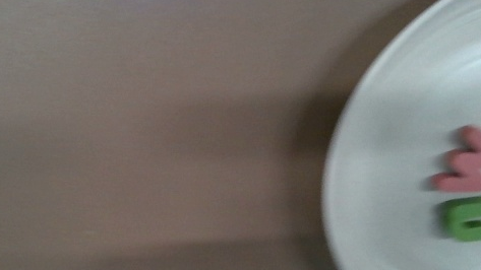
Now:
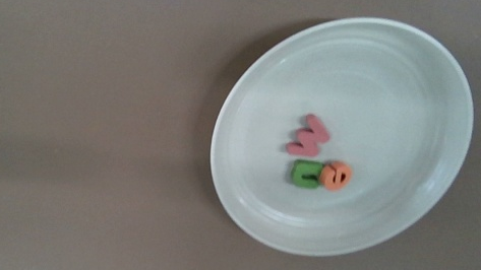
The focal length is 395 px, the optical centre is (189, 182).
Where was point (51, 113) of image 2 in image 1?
[80, 183]
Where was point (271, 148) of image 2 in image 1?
[408, 188]
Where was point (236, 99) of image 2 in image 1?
[354, 119]
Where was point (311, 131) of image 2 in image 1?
[473, 151]
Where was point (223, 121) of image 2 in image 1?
[337, 154]
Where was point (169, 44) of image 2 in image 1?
[237, 57]
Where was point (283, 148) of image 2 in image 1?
[428, 185]
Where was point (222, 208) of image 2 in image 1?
out of view
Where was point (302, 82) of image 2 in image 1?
[448, 79]
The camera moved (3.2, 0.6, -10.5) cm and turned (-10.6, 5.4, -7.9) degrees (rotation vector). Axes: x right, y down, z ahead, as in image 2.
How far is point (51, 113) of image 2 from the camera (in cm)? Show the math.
In image 1: (80, 183)
Lens distortion: small
Corrected for the turn = (80, 183) rotated by (10.6, -5.4, 7.9) degrees = (42, 90)
Disparity in y = 90 - 113 = -23 px
Pixels from centre = 90 - 182 = -92 px
Depth = (focal length * move down - pixels from centre * move ahead) / disparity = (395 * 0.6 - (-92) * (-10.5)) / (-23) = (237 - 966) / (-23) = -729 / (-23) = 31.7 cm
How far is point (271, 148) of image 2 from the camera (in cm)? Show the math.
In image 1: (408, 188)
Lens distortion: small
Corrected for the turn = (408, 188) rotated by (10.6, -5.4, 7.9) degrees = (365, 143)
Disparity in x = 365 - 271 = 94 px
Pixels from centre = 365 - 189 = 176 px
Depth = (focal length * move right - pixels from centre * move ahead) / disparity = (395 * 3.2 - 176 * (-10.5)) / 94 = (1264 - (-1848)) / 94 = 3112 / 94 = 33.1 cm
